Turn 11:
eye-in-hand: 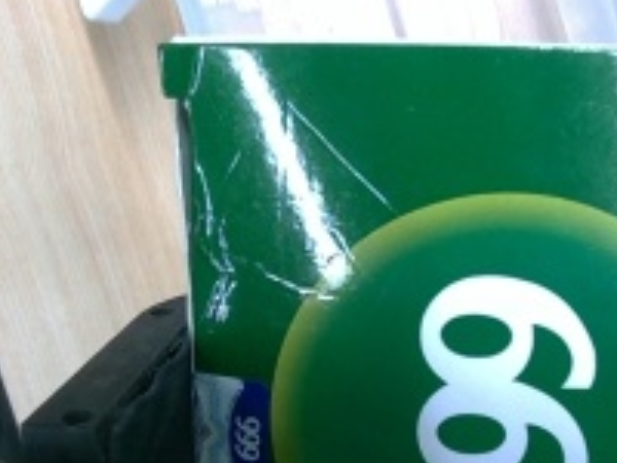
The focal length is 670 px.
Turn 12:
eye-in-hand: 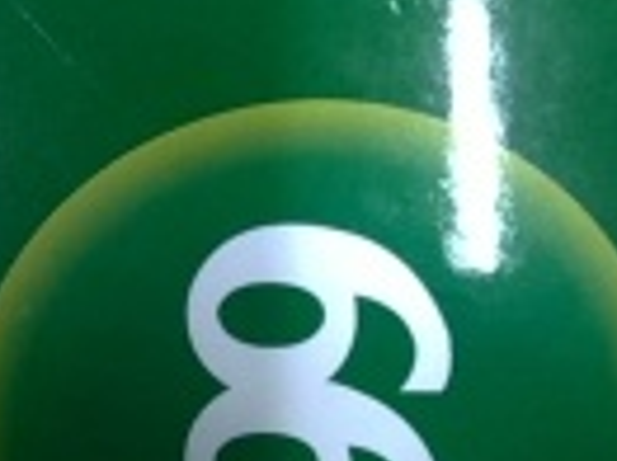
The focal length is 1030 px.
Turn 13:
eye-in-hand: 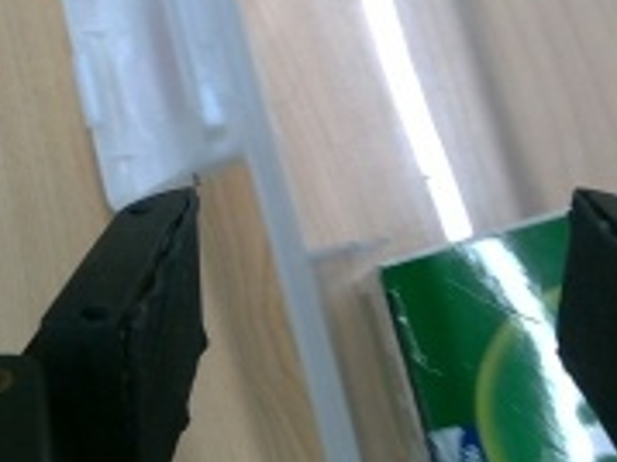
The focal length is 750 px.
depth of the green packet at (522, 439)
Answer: 16.2cm
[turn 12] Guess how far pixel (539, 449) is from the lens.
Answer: 8.0cm
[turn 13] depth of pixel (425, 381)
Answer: 16.6cm
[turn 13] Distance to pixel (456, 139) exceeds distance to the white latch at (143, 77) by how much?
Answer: 5.8cm
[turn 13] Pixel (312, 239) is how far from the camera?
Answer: 24.4cm
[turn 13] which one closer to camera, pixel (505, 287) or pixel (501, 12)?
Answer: Pixel (505, 287)
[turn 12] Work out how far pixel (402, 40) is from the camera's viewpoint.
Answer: 7.4cm
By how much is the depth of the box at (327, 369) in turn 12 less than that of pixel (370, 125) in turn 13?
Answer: 17.2cm
